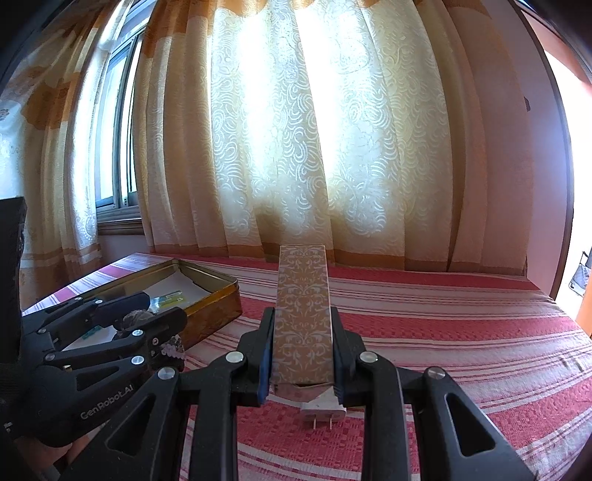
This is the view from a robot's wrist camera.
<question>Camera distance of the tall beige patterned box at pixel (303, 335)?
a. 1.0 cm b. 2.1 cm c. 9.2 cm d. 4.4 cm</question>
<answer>c. 9.2 cm</answer>
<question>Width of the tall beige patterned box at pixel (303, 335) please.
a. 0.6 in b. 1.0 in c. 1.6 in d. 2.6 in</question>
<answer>b. 1.0 in</answer>
